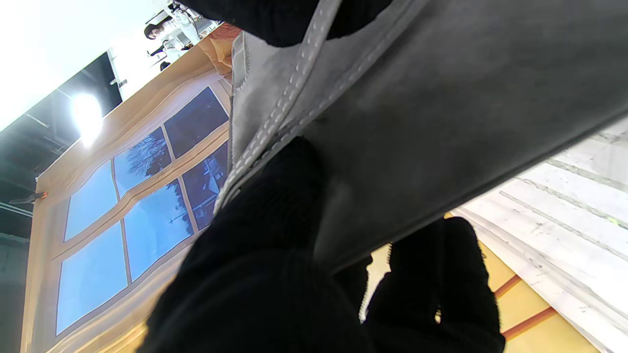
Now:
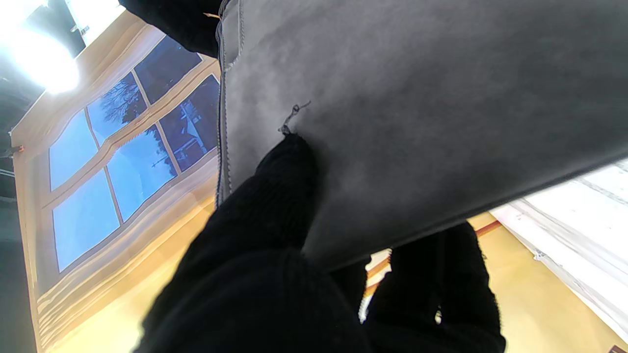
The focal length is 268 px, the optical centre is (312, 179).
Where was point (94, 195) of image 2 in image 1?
[106, 250]
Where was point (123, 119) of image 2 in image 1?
[147, 172]
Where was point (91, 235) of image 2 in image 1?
[96, 294]
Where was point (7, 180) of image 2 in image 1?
[25, 220]
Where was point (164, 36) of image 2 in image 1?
[195, 95]
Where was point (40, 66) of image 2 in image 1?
[78, 114]
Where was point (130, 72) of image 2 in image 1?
[160, 127]
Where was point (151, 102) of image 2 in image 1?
[176, 156]
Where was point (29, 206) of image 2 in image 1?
[40, 256]
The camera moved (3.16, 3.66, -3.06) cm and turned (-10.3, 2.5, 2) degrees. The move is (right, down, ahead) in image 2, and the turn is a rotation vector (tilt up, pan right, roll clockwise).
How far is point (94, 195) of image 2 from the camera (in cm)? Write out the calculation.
Match in image 1: (106, 250)
Lens distortion: small
With the camera's turn undone = (106, 250) rotated by (10.3, -2.5, -2) degrees = (96, 209)
Shift in y = 209 - 195 = 14 px
Pixels from centre = 209 - 179 = 30 px
Depth = (focal length * move down - pixels from centre * move ahead) / shift = (268 * 3.66 - 30 * (-3.06)) / 14 = (980.88 - (-91.8)) / 14 = 1072.68 / 14 = 76.6 cm
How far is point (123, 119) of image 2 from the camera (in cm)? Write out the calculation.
Match in image 1: (147, 172)
Lens distortion: small
With the camera's turn undone = (147, 172) rotated by (10.3, -2.5, -2) degrees = (126, 128)
Shift in y = 128 - 119 = 9 px, too small to triangulate
Depth by eye: about 82.8 cm
